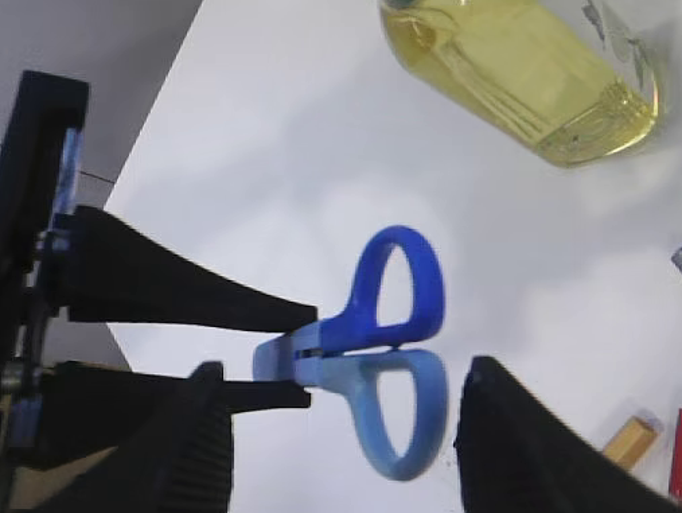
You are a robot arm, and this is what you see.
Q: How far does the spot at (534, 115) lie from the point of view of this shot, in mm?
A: 279 millimeters
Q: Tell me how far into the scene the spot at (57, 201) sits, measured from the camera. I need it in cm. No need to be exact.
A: 19 centimeters
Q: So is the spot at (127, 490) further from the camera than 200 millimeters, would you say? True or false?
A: False
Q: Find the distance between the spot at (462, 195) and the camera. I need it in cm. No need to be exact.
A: 38 centimeters
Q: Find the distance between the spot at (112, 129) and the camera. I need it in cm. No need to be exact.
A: 114 centimeters
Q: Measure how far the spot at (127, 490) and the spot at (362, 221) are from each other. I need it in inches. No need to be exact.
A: 14 inches
